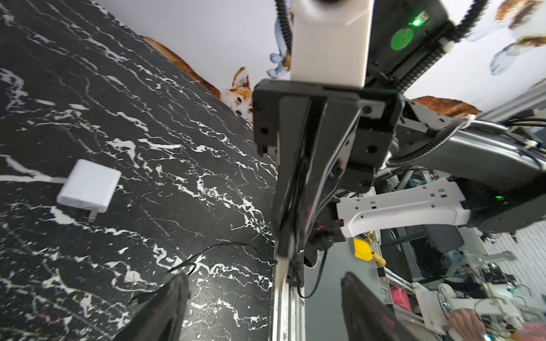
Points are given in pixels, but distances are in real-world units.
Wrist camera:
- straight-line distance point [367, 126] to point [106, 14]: 55.6 cm
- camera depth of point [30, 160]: 24.1 cm
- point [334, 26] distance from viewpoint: 9.5 cm
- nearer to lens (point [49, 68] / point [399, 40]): point [399, 40]
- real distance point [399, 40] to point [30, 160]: 41.1 cm
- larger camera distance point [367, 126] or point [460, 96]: point [460, 96]
